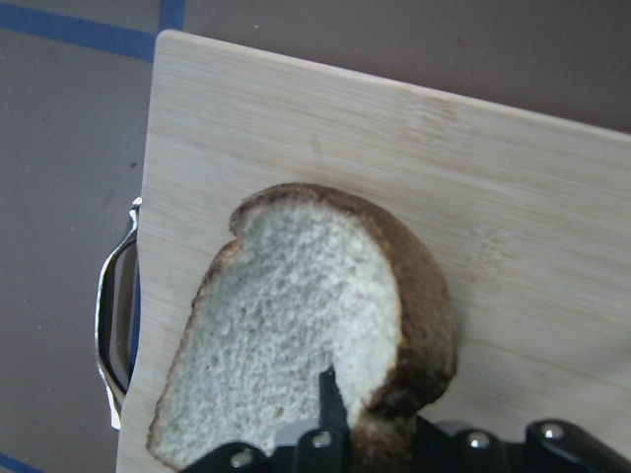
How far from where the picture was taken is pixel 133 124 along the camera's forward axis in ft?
0.598

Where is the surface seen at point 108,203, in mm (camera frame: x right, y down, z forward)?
(-89, -14, 196)

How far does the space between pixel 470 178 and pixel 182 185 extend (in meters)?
0.102

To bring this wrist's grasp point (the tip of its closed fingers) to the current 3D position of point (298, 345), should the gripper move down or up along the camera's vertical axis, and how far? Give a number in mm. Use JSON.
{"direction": "up", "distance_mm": 22}

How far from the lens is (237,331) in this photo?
0.160 metres

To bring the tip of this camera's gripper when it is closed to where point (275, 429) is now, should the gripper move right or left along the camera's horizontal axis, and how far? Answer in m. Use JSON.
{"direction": "left", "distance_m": 0.026}

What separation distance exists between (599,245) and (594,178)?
2.1cm

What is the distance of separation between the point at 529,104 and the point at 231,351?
128 millimetres

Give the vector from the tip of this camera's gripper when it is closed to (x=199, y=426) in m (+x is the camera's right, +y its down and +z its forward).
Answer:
(-0.055, 0.012, 0.008)

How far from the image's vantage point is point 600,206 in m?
0.134

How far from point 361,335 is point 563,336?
0.067 meters

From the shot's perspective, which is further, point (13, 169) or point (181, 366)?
point (13, 169)

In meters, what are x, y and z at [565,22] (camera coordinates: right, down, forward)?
(0.073, -0.063, 0.134)

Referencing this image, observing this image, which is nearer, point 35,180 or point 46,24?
point 46,24

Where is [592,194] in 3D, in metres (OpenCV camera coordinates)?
(0.080, -0.012, 0.133)

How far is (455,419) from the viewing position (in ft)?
0.541

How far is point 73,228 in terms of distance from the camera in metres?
0.204

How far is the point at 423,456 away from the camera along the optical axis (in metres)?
0.106

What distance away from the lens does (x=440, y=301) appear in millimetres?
139

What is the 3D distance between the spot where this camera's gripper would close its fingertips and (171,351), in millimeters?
81

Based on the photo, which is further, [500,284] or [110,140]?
[110,140]

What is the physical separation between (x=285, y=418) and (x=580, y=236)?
0.358ft

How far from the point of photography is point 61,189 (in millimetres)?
200

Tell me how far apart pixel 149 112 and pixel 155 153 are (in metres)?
0.014

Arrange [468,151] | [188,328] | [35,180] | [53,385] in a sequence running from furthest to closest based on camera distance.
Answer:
1. [53,385]
2. [35,180]
3. [188,328]
4. [468,151]

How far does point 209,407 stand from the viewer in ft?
0.546

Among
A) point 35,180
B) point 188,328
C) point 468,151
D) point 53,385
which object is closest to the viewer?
point 468,151
